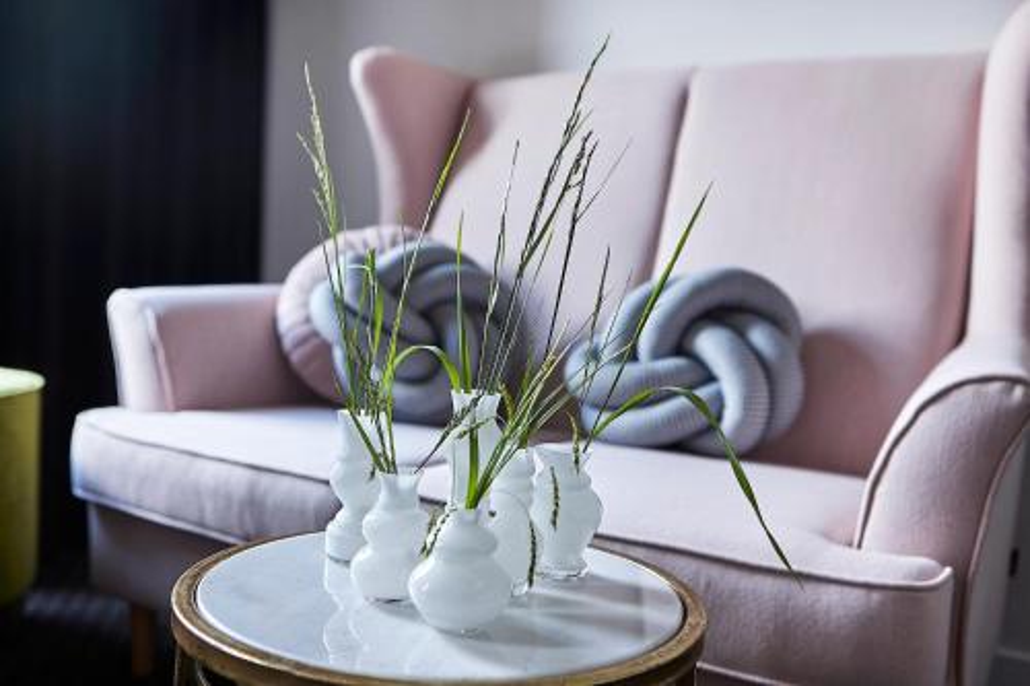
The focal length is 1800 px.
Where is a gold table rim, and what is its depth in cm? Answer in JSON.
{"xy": [299, 672], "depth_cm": 139.5}
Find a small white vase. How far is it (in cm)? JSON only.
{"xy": [351, 489], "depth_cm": 162.2}
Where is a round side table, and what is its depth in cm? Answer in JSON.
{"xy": [394, 645], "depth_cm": 144.6}
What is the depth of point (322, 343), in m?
2.328
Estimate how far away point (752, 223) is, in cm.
228.9
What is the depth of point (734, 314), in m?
2.146
